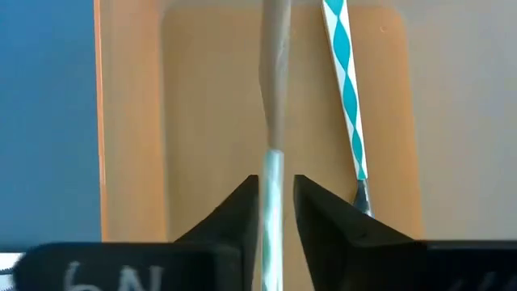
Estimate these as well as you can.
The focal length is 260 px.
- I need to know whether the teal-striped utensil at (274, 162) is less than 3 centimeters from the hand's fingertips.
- No
